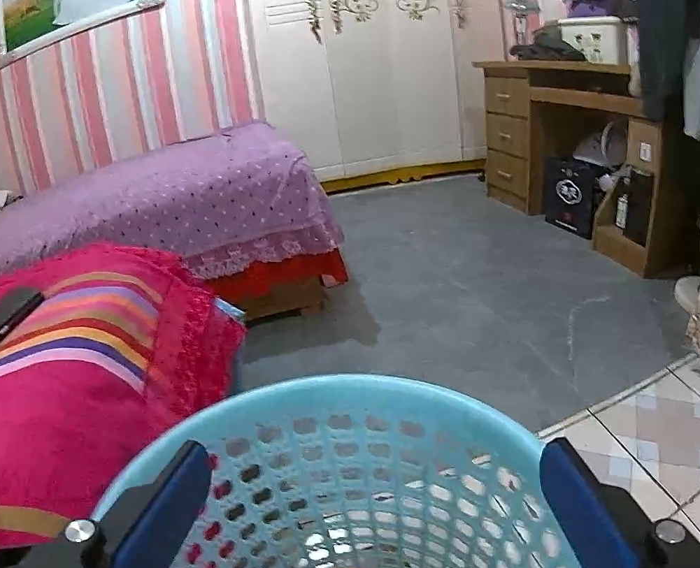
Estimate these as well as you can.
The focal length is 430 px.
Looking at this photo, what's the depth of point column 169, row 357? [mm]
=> 438 millimetres
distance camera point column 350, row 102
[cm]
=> 235.9 centimetres
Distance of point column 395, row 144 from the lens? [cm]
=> 253.2 centimetres
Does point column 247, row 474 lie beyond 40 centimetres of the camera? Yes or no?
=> no
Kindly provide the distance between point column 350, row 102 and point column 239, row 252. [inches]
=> 63.1 inches
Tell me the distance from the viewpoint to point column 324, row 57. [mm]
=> 2206 millimetres
